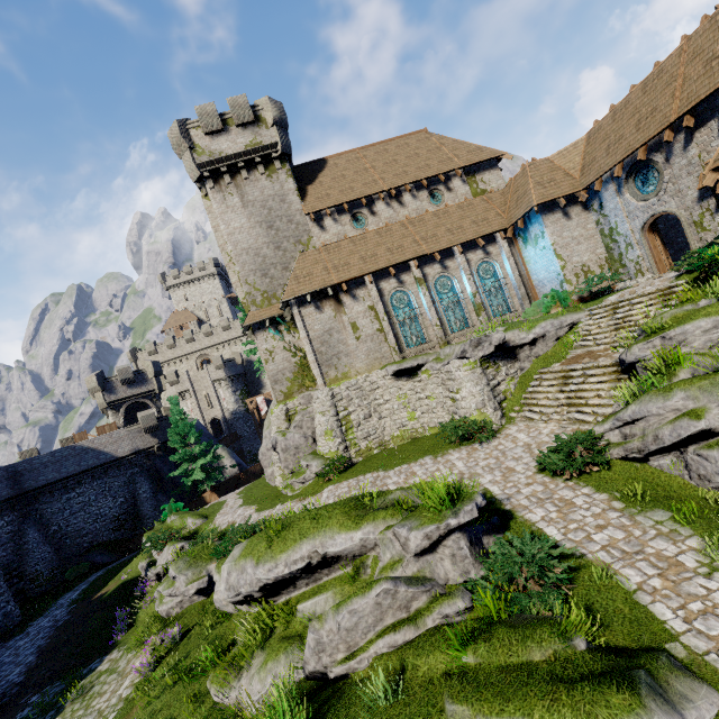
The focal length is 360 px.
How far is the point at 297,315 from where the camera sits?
2155 centimetres

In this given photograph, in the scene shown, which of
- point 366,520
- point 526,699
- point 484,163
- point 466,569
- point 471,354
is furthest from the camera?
point 484,163

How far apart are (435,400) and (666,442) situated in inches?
438

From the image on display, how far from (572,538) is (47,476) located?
39447mm

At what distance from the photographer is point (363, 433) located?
20.7 m

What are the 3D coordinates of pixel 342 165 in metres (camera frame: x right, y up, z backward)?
(-1.35, 14.98, -27.80)

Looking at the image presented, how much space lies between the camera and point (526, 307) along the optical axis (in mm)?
22766

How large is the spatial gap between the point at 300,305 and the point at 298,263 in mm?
3095

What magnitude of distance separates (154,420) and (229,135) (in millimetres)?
26716

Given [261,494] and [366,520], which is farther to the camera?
[261,494]

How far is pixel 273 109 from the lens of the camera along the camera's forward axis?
24.4 m

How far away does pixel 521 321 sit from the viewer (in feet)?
66.5

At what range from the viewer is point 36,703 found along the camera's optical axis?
1279 centimetres

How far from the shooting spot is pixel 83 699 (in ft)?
41.5

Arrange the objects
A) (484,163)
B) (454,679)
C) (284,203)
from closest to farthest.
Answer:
(454,679), (284,203), (484,163)

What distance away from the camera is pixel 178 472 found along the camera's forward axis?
105ft

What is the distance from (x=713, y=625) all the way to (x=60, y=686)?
2102cm

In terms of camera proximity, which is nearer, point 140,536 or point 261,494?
point 261,494

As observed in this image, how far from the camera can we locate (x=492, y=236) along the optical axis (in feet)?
76.4

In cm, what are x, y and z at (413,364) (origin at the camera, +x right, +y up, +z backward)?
(298, -28, -1967)

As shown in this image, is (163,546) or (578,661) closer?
(578,661)

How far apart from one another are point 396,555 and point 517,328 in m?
13.6

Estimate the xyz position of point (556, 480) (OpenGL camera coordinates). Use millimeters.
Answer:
(5840, -3577, -10648)
